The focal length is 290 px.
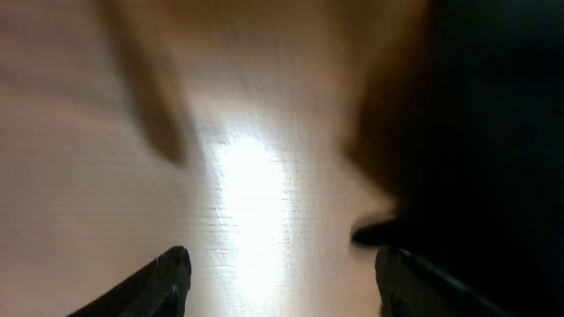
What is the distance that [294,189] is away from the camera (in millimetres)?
123

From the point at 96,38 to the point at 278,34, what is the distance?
2.03 inches

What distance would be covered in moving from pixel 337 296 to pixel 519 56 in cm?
15.3

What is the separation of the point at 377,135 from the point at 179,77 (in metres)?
0.08

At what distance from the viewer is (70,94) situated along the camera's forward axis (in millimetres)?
87

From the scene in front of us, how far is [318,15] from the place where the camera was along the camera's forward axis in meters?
0.09

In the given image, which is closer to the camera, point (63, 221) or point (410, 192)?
point (63, 221)

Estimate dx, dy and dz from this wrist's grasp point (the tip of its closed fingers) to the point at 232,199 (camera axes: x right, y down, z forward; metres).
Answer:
(-0.021, -0.017, 0.025)

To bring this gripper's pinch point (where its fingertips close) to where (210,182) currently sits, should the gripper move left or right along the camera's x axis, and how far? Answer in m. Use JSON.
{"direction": "left", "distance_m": 0.028}

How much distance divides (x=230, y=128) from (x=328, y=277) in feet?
0.36

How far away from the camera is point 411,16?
0.09 metres

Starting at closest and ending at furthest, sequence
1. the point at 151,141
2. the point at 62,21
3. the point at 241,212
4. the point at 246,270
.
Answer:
the point at 62,21, the point at 151,141, the point at 241,212, the point at 246,270

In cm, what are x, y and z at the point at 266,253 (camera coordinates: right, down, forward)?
(-0.9, 4.7, 14.3)

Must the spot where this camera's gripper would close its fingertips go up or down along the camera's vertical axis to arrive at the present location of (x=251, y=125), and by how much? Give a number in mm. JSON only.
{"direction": "up", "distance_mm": 46}

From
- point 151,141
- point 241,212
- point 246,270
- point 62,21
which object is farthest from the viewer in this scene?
point 246,270

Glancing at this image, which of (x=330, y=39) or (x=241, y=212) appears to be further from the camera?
(x=241, y=212)

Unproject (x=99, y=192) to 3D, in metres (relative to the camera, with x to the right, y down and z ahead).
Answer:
(-0.070, 0.013, 0.108)

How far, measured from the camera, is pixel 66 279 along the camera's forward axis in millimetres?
131

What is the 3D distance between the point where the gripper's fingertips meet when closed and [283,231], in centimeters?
4.1

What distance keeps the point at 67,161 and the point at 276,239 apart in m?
0.09

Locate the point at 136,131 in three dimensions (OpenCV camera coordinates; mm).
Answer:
(-50, -9, 97)

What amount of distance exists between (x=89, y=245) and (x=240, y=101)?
0.302 feet

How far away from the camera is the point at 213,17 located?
0.08m

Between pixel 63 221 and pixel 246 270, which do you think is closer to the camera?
pixel 63 221

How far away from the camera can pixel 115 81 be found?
0.09 m

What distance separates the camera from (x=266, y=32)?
0.09 meters

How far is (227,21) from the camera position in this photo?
83mm
